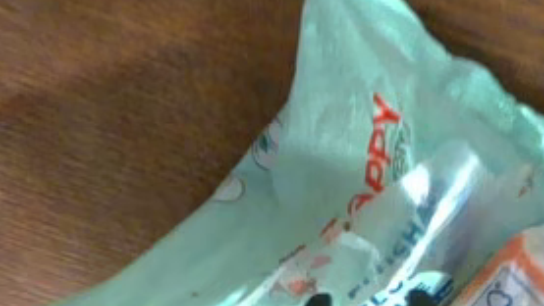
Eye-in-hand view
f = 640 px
What's the distance to the spot at (370, 234) from the camera position? (Unit: cm) Roughly is fine.
14 centimetres.
how far away is the spot at (460, 18) from the camera in this shot
(Unit: cm) Roughly is fine.
15 centimetres.
Need to know the nearer one: the spot at (525, 305) or the spot at (93, 63).
The spot at (525, 305).
What depth does the camera see the spot at (244, 120) at? (Unit: cm) Roughly is fine.
16 centimetres.
How far is it from the spot at (535, 191) over to the spot at (93, 63)? (Unit: cm) Roughly is fine.
11 centimetres.
How far does the camera sit from the spot at (248, 297)? (Unit: cm) Roughly is fine.
15 centimetres.
What distance is the spot at (535, 191) from the camera at? (Unit: cm) Roughly is fine.
14 centimetres.
